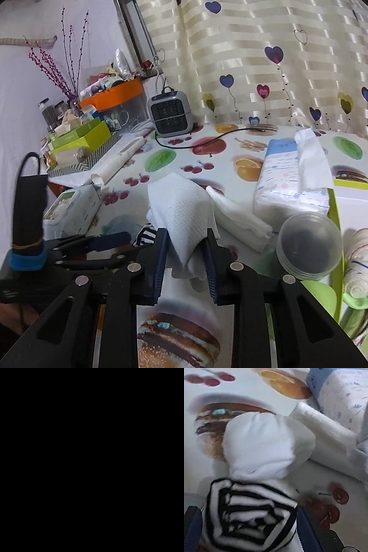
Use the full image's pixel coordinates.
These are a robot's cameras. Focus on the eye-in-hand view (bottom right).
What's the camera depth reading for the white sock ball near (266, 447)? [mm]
about 139 millimeters

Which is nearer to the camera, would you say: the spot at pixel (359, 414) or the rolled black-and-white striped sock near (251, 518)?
the rolled black-and-white striped sock near (251, 518)

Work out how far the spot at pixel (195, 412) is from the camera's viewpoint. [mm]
about 200 millimeters

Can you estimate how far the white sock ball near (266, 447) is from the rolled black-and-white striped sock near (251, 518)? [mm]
about 46 millimeters

